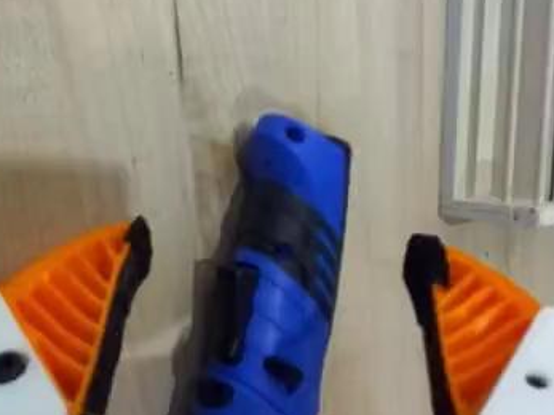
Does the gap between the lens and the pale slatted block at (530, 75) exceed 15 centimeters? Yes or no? yes
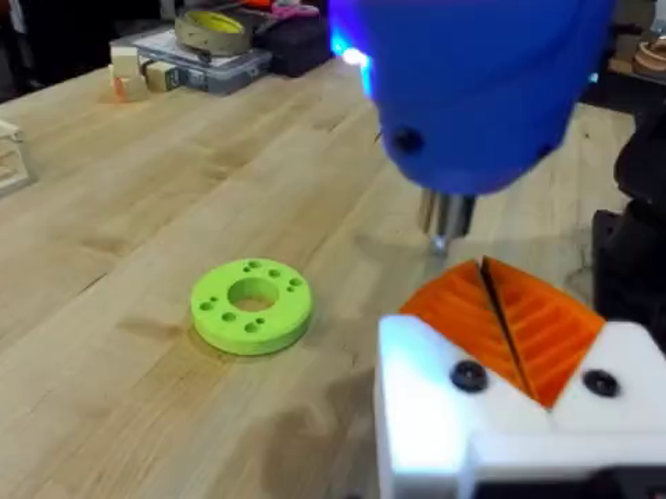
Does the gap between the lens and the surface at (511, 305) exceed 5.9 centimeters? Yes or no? yes
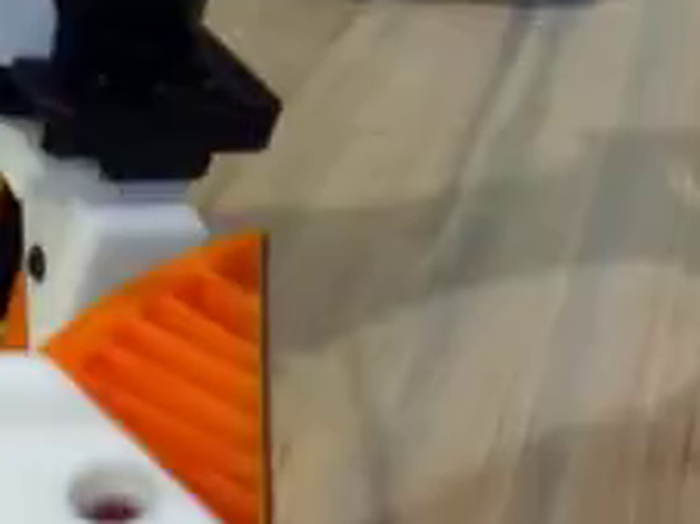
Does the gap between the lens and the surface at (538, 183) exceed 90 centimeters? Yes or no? no
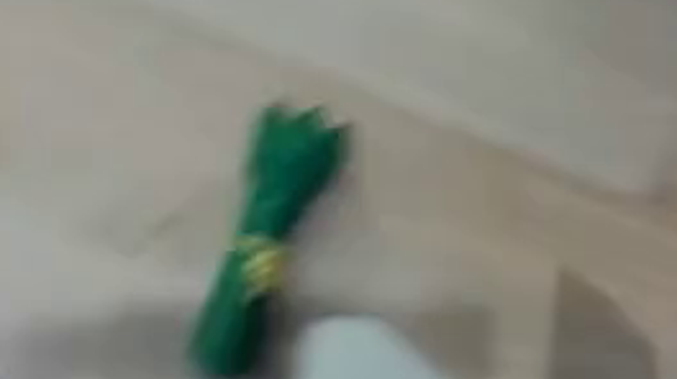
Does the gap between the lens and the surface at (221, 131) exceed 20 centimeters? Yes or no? yes
